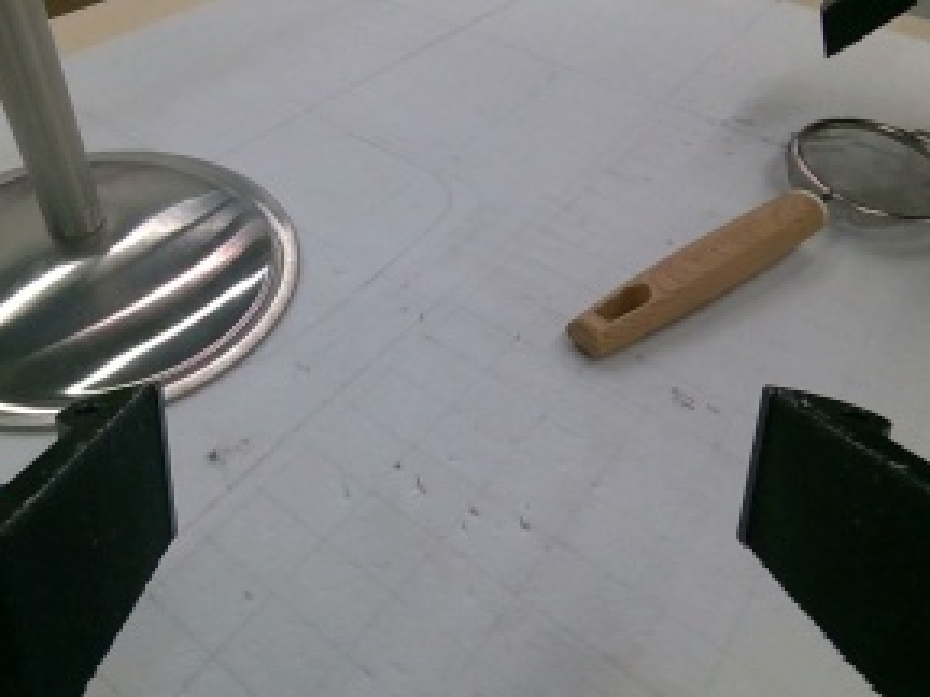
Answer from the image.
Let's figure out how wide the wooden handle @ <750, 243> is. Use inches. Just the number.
0.8

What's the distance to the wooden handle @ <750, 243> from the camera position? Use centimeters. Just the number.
25.0

